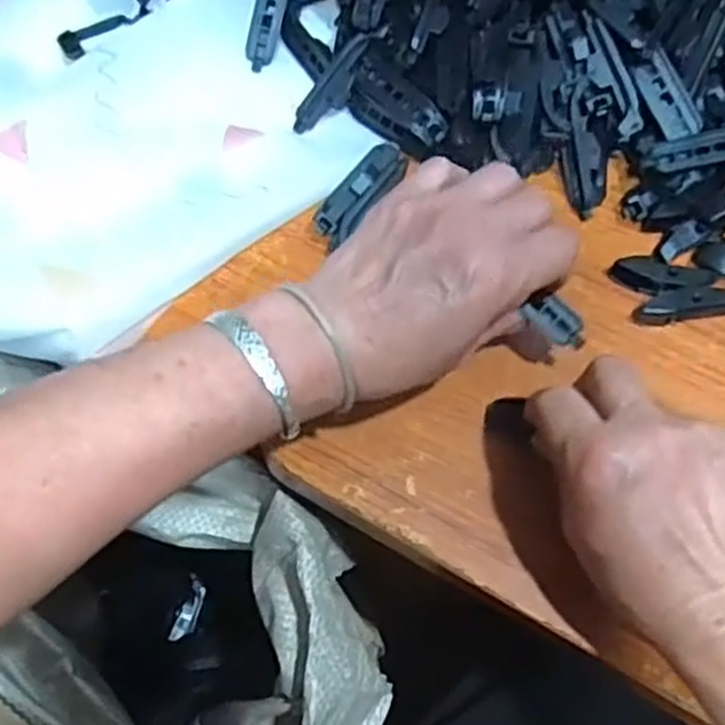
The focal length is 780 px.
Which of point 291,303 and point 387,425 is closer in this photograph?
point 291,303

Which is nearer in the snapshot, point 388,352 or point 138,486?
point 138,486

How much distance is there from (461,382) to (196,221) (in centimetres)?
17.7

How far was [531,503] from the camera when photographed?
0.392 meters

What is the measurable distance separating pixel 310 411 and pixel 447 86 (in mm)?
222

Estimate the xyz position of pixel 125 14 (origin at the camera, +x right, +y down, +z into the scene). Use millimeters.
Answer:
(-151, -221, 502)

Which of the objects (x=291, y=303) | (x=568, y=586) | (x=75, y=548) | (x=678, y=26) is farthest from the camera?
(x=678, y=26)

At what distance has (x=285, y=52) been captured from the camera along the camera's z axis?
1.683 ft

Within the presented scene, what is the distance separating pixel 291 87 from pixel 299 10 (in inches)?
1.97

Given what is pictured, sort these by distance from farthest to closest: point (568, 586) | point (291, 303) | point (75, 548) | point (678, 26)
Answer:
point (678, 26)
point (568, 586)
point (291, 303)
point (75, 548)

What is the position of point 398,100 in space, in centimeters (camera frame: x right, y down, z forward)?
(2.0, -15.2, 46.6)

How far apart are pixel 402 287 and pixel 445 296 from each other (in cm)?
1.9

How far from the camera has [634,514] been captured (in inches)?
11.95

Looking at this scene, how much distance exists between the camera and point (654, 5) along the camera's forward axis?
1.496 feet

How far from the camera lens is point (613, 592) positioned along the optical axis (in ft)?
1.032

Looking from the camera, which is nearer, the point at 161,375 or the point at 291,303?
the point at 161,375

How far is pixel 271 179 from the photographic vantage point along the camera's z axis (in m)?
0.459

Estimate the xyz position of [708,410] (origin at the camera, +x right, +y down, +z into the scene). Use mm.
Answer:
(178, 25, 415)

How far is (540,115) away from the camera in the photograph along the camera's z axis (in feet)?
1.466

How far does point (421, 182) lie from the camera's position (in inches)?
14.50

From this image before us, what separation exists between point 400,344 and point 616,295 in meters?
0.165

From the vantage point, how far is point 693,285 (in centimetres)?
42.8

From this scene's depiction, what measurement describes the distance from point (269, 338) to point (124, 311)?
0.143m
